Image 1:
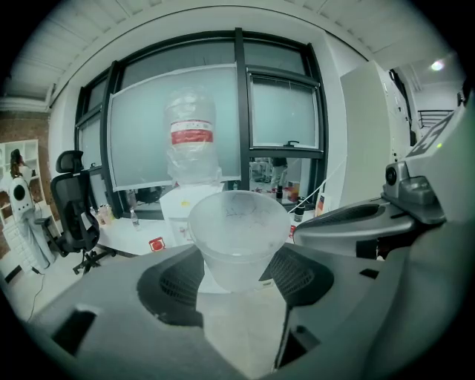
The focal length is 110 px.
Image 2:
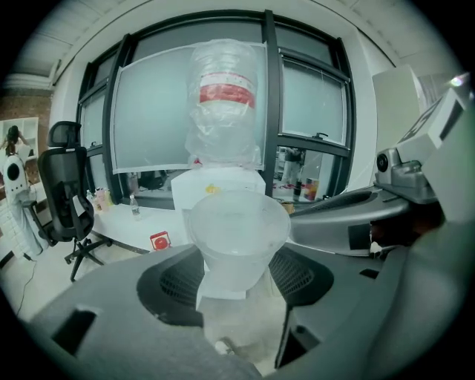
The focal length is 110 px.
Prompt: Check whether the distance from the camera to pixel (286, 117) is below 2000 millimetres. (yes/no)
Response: Yes.

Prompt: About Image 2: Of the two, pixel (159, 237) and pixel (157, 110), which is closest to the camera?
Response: Between pixel (159, 237) and pixel (157, 110), the lens is nearest to pixel (159, 237).

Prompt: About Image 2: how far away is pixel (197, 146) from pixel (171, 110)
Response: A straight line from pixel (171, 110) to pixel (197, 146) would be 802 millimetres long.

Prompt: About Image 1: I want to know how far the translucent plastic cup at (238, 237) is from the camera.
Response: The camera sees the translucent plastic cup at (238, 237) at a depth of 107 millimetres.

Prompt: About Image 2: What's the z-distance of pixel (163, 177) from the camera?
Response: Pixel (163, 177) sits 1010 millimetres from the camera.

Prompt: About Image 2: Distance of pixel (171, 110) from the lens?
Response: The camera is separated from pixel (171, 110) by 755 millimetres.

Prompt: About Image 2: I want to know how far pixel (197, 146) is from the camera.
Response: The camera sees pixel (197, 146) at a depth of 336 millimetres.

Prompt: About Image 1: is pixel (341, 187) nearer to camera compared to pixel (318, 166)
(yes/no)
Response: Yes.

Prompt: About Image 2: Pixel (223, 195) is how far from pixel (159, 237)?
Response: A straight line from pixel (159, 237) to pixel (223, 195) would be 576 millimetres long.

